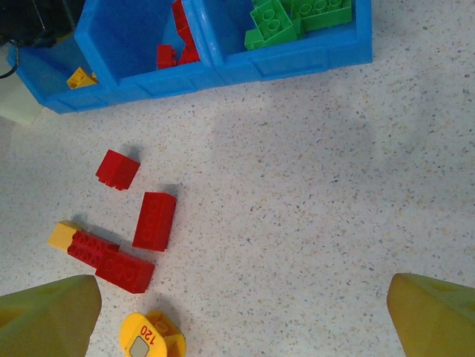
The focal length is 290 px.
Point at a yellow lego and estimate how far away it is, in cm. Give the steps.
Pixel: (60, 239)
Edges: (57, 248), (72, 222)
Span in the image = √((72 - 57)² + (248 - 222)²) = 30 px
Physical span ≈ 3.8 cm
Depth = focal length × physical span / span in the image = 290 × 3.8 / 30 = 36.7 cm
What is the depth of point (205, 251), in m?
0.31
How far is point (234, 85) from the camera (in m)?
0.36
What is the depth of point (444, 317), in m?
0.07
